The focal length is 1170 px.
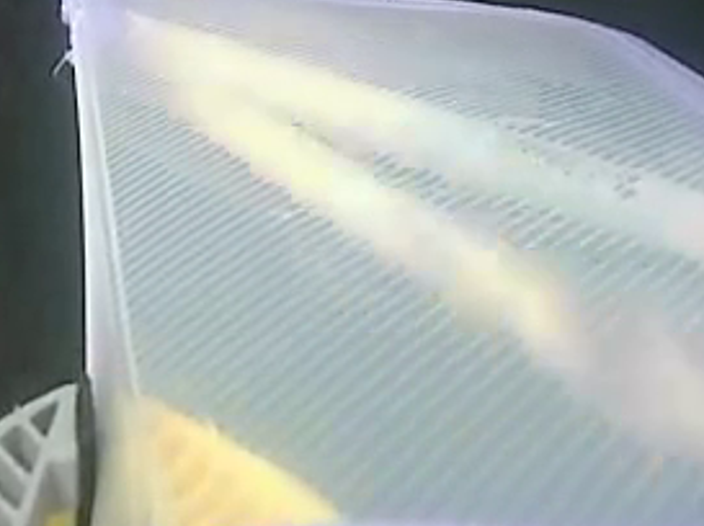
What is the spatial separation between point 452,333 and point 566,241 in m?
0.035

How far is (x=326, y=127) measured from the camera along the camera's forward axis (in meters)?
0.238

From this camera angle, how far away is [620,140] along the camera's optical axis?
0.250m

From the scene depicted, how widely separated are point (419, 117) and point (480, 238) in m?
0.032

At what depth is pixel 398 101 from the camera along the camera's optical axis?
0.800 feet

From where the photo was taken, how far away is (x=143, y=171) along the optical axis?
0.219 meters

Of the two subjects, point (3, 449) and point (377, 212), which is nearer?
point (3, 449)

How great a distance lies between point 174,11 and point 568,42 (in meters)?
0.089

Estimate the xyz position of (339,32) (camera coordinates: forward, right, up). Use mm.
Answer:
(251, -3, 49)

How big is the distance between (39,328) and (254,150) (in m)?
0.072

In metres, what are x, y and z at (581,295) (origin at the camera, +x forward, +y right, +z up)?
(0.221, 0.042, -0.006)

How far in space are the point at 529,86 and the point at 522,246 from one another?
44 millimetres

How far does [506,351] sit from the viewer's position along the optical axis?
210 millimetres

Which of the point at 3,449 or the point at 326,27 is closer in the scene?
the point at 3,449

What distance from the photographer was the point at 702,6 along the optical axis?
284mm

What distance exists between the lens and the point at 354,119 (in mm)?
239

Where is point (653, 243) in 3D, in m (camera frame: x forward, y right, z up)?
(0.233, 0.057, 0.004)

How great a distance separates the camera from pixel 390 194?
0.756 ft

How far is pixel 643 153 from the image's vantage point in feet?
0.817

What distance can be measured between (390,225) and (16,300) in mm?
93
